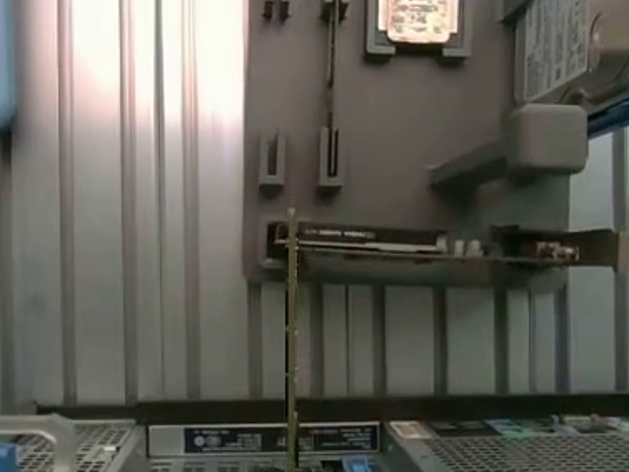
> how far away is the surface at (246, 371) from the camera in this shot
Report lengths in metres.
The surface at (246, 371) sits about 0.415 m away.
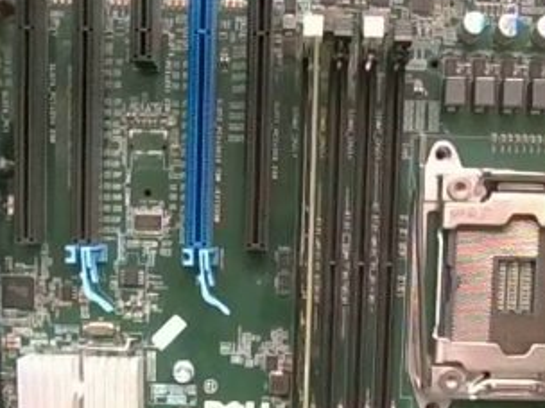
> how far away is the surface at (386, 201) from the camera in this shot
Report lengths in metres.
The surface at (386, 201) sits about 0.258 m away.
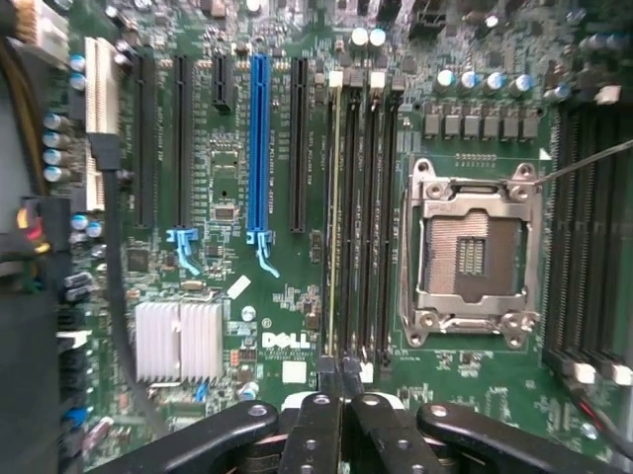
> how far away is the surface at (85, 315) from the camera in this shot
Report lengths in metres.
The surface at (85, 315) sits about 0.216 m away.
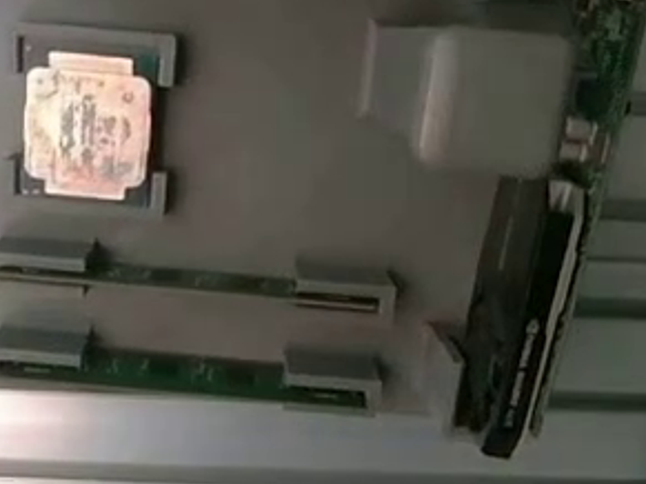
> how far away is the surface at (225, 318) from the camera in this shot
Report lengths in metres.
The surface at (225, 318) sits about 0.333 m away.
